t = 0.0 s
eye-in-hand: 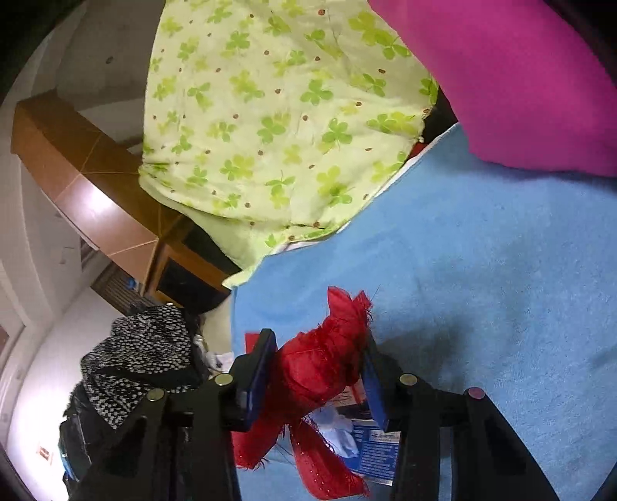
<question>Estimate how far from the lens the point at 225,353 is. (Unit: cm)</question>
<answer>71cm.</answer>
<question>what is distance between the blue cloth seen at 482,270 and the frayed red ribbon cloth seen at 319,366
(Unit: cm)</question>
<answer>20cm.</answer>
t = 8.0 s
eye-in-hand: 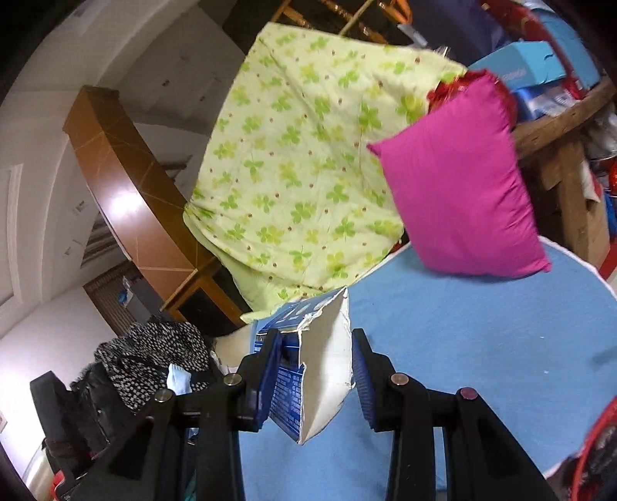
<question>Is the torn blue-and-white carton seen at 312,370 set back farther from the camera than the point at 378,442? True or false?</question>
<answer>False.</answer>
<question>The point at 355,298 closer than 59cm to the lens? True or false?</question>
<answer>False.</answer>
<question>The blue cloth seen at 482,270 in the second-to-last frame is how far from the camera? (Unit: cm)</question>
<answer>20cm.</answer>
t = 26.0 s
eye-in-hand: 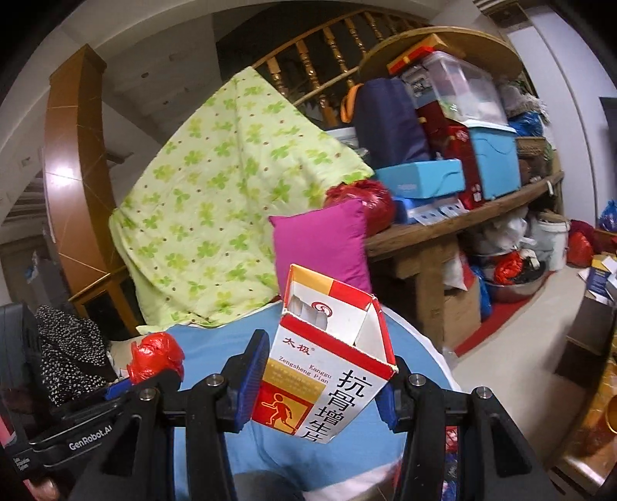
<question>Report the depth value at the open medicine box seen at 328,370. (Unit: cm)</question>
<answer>8cm.</answer>
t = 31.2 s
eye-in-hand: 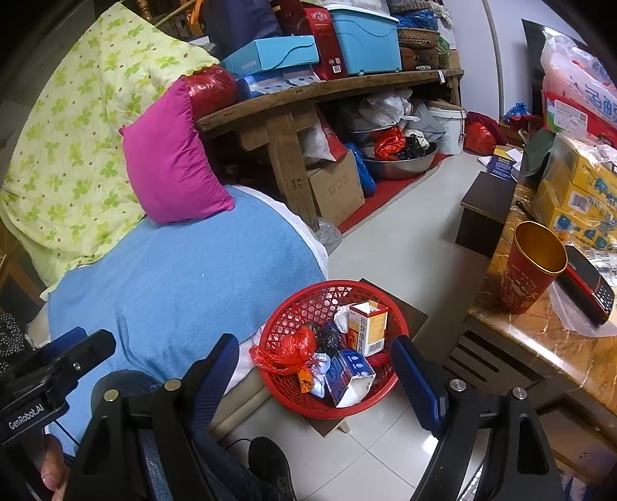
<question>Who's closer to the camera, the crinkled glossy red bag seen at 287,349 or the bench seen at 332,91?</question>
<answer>The crinkled glossy red bag.</answer>
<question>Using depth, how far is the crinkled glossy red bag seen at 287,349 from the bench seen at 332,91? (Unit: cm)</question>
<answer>78cm.</answer>
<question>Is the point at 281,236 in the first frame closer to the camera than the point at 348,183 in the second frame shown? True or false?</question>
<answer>True.</answer>
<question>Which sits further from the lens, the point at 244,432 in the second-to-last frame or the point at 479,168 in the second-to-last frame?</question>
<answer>The point at 479,168 in the second-to-last frame.</answer>
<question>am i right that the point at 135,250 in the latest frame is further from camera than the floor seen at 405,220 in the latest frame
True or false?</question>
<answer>False.</answer>
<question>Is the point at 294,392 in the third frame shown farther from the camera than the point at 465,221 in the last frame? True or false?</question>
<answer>False.</answer>
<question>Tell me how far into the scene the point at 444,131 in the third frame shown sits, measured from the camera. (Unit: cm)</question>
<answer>63cm.</answer>
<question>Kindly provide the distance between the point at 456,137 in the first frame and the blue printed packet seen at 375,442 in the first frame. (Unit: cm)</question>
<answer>54cm.</answer>
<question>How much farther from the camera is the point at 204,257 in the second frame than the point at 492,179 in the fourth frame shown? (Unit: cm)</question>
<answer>51cm.</answer>
